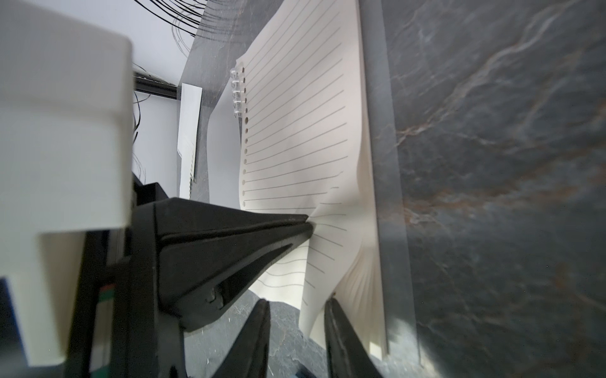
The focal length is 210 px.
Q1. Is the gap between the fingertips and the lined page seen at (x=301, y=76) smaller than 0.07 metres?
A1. no

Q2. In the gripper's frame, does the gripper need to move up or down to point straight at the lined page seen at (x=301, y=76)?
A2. up

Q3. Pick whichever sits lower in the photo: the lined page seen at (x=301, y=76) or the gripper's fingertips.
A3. the gripper's fingertips

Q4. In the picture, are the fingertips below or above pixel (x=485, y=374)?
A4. above

